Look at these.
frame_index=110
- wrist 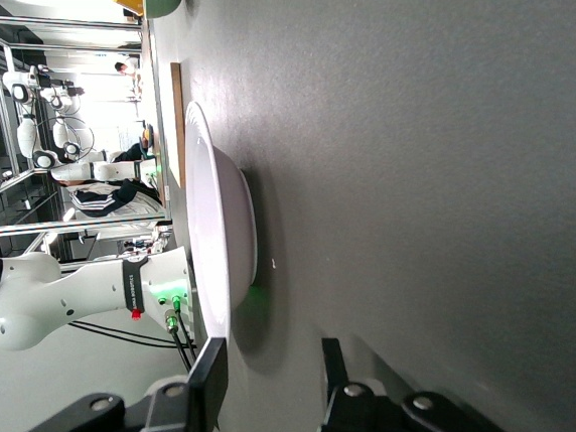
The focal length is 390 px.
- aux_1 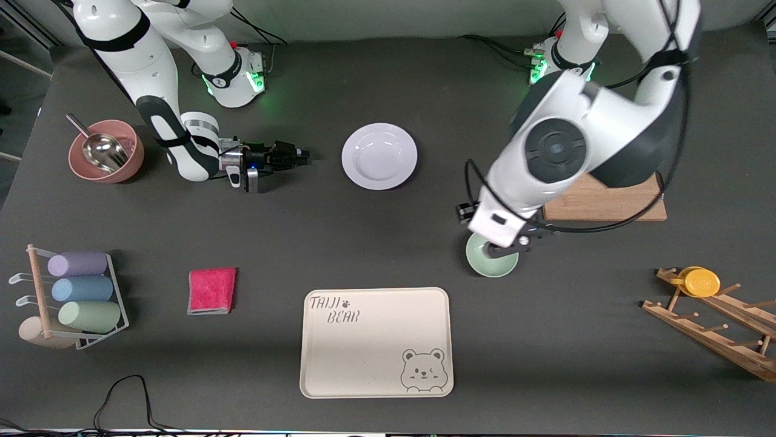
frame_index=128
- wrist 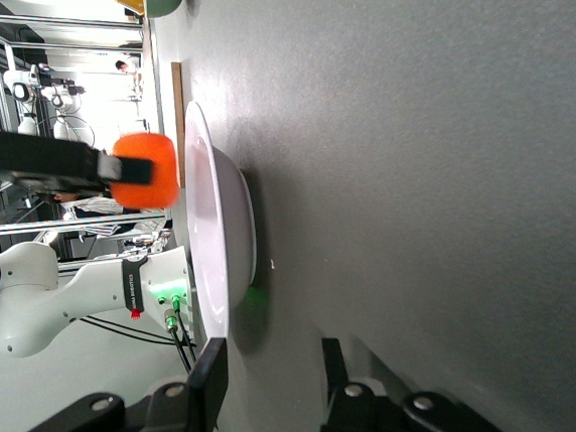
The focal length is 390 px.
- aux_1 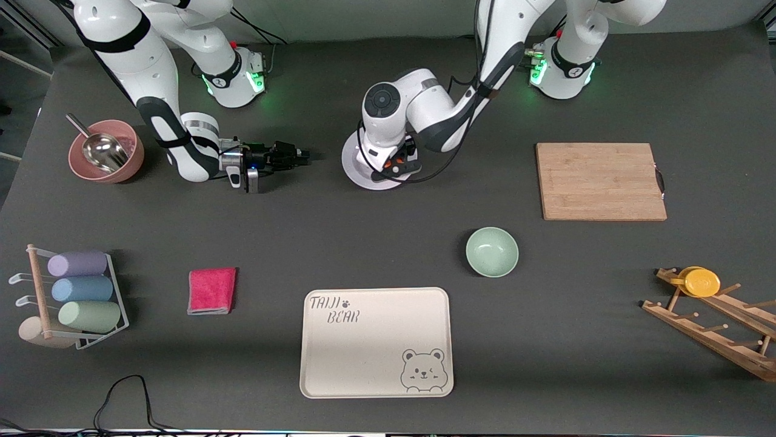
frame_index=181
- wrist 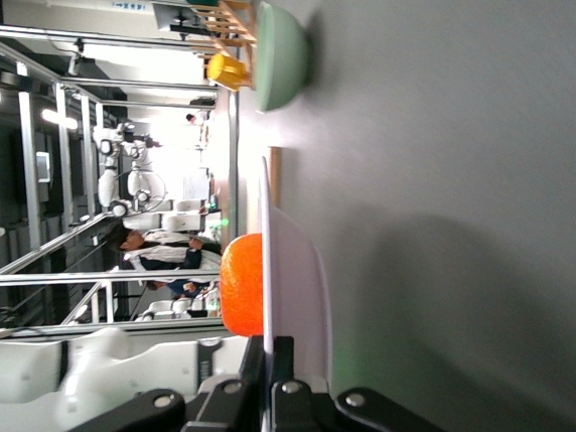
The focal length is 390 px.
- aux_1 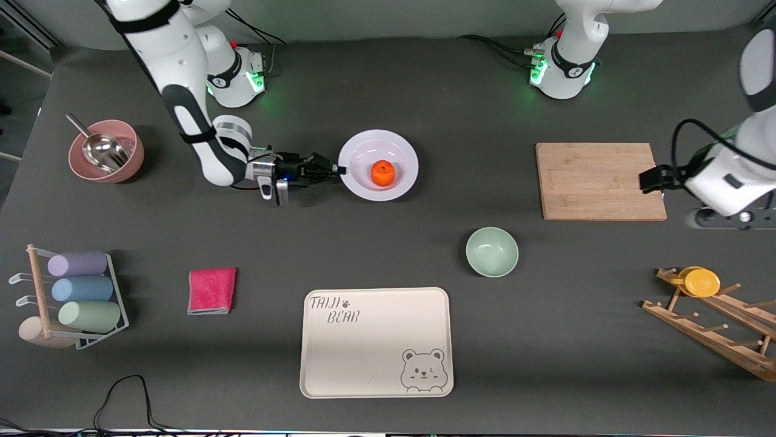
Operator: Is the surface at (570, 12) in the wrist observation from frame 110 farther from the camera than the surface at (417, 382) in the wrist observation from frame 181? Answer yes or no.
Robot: No
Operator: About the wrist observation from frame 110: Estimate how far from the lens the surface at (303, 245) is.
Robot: 21.2 cm
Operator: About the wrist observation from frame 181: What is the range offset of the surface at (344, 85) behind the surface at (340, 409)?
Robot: 26.7 cm
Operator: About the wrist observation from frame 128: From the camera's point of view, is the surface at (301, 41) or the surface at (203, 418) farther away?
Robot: The surface at (301, 41)
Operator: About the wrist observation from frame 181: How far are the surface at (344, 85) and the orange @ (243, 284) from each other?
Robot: 24.0 cm
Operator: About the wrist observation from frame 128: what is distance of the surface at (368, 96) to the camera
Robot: 13.9 cm
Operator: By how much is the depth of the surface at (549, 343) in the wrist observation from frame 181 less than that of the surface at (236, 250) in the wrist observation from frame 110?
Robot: 11.5 cm
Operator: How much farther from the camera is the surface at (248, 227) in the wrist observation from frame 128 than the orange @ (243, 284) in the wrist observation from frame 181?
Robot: 7.3 cm
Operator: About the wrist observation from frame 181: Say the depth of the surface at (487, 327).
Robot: 18.4 cm
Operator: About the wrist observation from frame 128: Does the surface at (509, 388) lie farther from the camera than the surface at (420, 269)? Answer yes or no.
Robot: No
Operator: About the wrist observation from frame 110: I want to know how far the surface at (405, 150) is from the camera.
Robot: 12.3 cm
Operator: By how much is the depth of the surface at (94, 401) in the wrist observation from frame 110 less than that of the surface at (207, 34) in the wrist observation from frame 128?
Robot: 30.7 cm
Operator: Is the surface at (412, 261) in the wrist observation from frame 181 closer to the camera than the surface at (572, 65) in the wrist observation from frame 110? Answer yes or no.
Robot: No
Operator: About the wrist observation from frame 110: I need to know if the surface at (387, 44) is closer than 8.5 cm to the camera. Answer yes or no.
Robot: No
